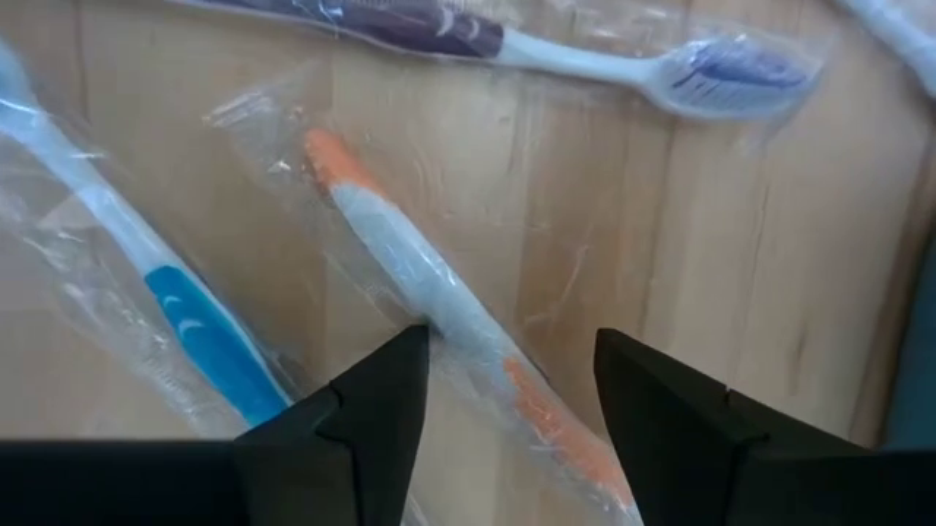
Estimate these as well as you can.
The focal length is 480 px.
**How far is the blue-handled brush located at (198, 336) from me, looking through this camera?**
95mm, roughly.

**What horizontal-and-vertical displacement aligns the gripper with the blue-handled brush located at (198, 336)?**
Approximately 65mm left and 9mm up.

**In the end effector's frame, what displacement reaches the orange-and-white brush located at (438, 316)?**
Move 17mm left, 7mm up and 1mm forward.

